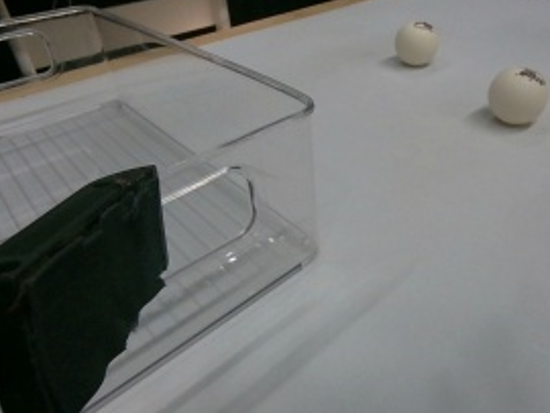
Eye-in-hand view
the white ball at (518, 94), width
Answer: 3.8 cm
Say the depth of the white ball at (518, 94).
Answer: 29.5 cm
